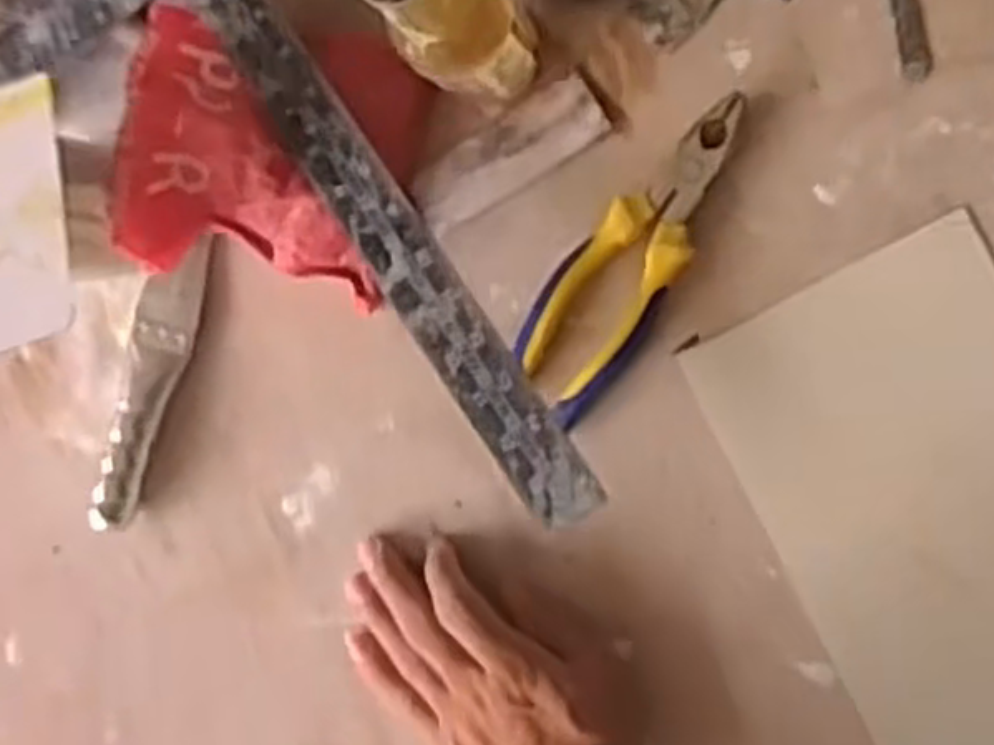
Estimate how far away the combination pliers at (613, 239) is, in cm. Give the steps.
Edge pixels: (742, 94), (542, 395)
Real size parallel to the image plane: about 19.2 cm
Size in pixels = sqrt((742 - 542)^2 + (395 - 94)^2) = 361 px
Focal length: about 1220 px
Depth = focal length * real size / size in pixels = 1220 * 19.2 / 361 = 64.9 cm
